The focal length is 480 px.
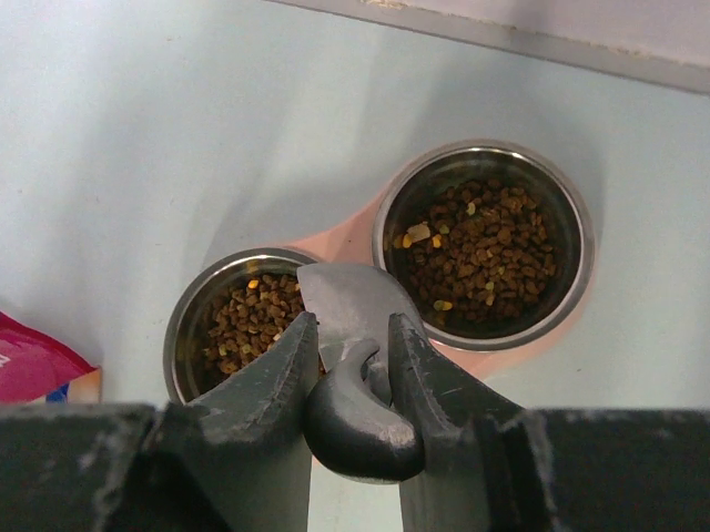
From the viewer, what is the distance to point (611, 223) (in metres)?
0.333

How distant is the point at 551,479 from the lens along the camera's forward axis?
0.106 feet

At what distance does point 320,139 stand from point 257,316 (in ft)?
0.493

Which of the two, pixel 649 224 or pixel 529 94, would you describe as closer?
pixel 649 224

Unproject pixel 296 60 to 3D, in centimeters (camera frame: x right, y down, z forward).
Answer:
(-4.8, -17.0, 39.2)

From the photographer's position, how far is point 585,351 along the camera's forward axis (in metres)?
0.321

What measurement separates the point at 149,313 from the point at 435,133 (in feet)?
0.857

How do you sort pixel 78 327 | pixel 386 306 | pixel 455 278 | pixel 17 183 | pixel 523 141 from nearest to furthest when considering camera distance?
pixel 386 306, pixel 455 278, pixel 523 141, pixel 78 327, pixel 17 183

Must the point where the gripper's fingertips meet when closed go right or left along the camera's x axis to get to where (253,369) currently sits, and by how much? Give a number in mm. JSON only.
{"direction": "left", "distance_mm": 20}

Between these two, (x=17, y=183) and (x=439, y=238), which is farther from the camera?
(x=17, y=183)

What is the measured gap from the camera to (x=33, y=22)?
0.439 m

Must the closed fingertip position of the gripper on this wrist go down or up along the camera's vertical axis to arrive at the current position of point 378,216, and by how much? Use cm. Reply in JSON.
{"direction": "up", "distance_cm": 4.9}

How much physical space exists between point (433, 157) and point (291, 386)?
24.1 centimetres

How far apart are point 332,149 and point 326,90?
0.168 feet

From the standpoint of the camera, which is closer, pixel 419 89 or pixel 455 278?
pixel 455 278

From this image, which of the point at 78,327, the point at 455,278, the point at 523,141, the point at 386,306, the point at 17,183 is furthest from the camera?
the point at 17,183

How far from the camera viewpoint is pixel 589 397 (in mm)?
316

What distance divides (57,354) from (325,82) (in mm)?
294

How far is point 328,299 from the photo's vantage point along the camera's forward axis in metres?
0.168

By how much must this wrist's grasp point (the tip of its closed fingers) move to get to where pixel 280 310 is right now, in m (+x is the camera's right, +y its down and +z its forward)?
(-0.049, 0.012, 0.167)

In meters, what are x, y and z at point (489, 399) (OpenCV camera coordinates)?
(0.023, 0.023, 0.083)

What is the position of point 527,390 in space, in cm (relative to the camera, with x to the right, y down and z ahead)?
(11.7, 8.4, 32.2)

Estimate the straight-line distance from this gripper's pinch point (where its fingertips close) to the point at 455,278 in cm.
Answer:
18.0

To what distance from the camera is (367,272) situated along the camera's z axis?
180 millimetres

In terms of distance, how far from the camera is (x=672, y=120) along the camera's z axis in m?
0.340

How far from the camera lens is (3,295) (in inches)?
15.49

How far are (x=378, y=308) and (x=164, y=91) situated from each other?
0.335 m
